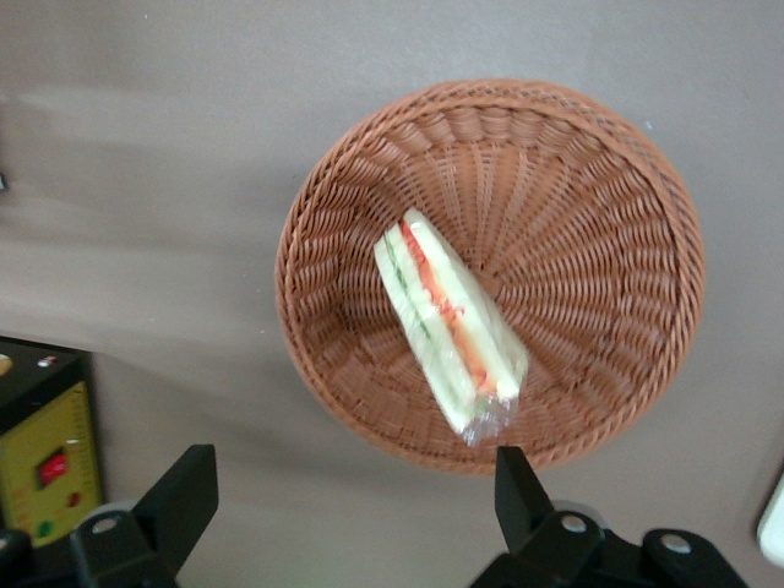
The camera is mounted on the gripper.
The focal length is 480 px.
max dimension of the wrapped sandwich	15.3 centimeters.
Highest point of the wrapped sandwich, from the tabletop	13.1 centimeters.
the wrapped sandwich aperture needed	6.0 centimeters.
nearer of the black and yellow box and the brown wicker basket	The brown wicker basket.
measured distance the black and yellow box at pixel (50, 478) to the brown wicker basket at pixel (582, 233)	49.3 centimeters.
